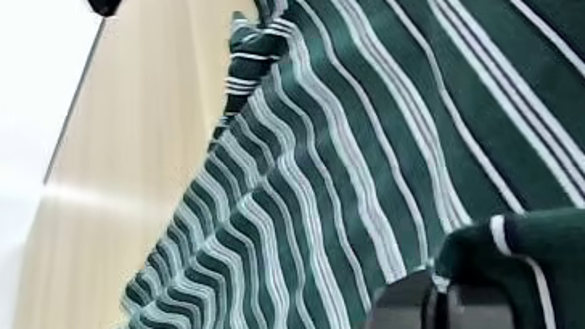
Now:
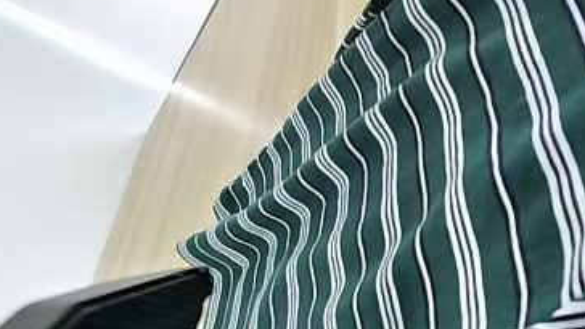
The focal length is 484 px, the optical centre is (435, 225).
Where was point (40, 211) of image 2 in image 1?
out of view
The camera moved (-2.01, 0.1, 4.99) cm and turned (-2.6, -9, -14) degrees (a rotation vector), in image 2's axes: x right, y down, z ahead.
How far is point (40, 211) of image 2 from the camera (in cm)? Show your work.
Same point in image 1: out of view, so can't triangulate
Depth ≈ 70.9 cm
